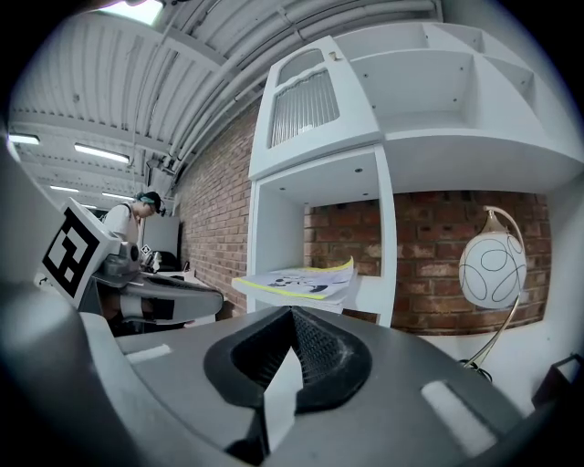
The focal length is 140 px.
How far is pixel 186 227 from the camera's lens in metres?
1.649

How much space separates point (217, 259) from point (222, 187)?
0.618m

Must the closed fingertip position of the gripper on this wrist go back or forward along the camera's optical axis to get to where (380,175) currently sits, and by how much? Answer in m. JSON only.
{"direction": "forward", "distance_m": 0.068}

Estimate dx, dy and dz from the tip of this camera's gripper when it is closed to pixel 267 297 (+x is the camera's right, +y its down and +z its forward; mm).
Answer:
(-26, 30, 70)

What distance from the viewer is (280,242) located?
38.5 centimetres

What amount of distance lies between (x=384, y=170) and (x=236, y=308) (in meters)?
1.027

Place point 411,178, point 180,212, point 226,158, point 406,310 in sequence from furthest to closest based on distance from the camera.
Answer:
point 180,212 → point 226,158 → point 406,310 → point 411,178

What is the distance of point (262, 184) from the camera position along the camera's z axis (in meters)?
0.320

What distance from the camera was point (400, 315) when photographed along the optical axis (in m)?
0.349

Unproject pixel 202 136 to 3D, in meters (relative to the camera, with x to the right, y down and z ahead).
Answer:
(-1.170, -1.312, 1.374)

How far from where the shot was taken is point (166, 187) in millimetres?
2643

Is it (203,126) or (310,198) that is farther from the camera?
(203,126)

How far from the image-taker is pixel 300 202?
1.461 feet

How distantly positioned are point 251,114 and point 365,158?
1381mm

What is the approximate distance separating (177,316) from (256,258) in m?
0.220

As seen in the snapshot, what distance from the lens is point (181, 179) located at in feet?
7.993

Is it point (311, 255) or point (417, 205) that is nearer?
point (417, 205)

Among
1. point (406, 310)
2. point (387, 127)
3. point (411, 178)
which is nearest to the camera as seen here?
point (387, 127)

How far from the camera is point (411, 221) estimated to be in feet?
1.187

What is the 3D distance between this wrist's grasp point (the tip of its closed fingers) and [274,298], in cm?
7.1

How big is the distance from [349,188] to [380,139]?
155 mm

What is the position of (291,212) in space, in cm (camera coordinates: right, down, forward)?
(-0.1, -7.8, 43.3)

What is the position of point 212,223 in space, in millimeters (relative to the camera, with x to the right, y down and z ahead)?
(-713, -123, 1133)

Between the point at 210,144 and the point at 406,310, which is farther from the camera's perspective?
the point at 210,144

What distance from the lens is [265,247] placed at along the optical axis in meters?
0.334

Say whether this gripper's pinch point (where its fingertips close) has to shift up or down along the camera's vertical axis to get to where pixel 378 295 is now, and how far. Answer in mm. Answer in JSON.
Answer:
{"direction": "down", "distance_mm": 42}

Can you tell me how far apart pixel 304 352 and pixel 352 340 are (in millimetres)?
44
